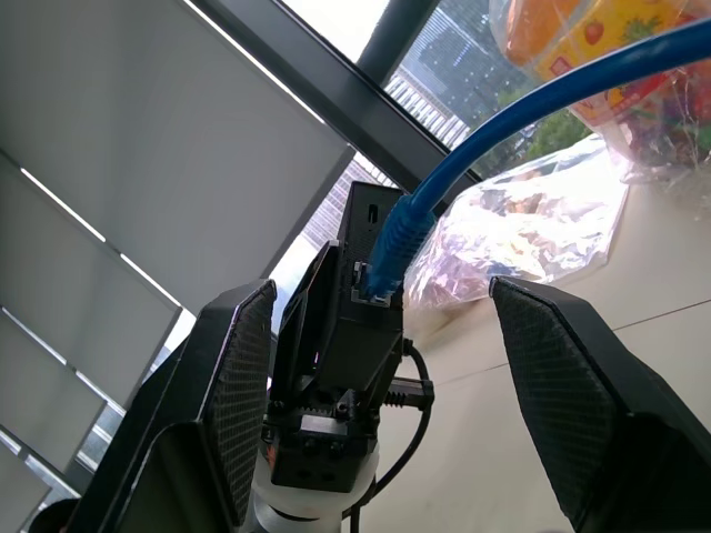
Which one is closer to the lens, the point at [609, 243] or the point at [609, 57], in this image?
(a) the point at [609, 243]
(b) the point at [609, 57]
(b)
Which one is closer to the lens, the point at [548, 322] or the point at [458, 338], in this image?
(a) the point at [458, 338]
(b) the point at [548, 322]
(b)
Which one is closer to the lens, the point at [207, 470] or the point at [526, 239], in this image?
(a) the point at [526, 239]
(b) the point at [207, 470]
(b)
